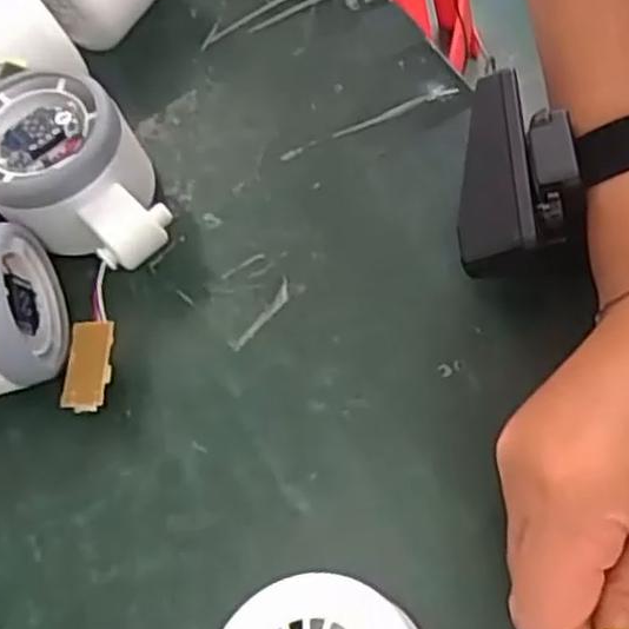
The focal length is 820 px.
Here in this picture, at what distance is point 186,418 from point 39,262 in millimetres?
83

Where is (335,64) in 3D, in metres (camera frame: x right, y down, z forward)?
(0.010, -0.116, 0.371)

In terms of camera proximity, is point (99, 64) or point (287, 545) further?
point (99, 64)

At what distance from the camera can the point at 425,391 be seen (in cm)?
30.4

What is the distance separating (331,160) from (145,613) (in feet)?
0.609

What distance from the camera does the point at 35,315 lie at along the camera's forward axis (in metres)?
0.321

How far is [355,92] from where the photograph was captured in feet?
1.187

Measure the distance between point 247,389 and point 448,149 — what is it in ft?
0.426

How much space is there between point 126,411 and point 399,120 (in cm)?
16.4

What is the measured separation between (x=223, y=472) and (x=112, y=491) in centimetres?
4.0

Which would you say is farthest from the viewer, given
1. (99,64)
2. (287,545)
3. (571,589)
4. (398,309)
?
(99,64)

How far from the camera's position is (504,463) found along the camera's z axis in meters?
0.238

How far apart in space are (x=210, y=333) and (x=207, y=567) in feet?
0.281

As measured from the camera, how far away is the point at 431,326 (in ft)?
1.028

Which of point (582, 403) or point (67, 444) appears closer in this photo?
point (582, 403)

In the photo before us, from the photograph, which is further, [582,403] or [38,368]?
[38,368]

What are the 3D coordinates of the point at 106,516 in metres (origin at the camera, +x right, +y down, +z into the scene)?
(-0.071, 0.070, 0.306)

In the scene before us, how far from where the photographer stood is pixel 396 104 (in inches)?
13.94

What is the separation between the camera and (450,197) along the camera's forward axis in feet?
1.088

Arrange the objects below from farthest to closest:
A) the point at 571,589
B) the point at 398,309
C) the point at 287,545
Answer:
the point at 398,309, the point at 287,545, the point at 571,589

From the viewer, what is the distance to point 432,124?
1.148 feet

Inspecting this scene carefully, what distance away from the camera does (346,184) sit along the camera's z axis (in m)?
0.344

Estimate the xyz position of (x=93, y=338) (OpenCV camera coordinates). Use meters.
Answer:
(-0.079, 0.008, 0.312)
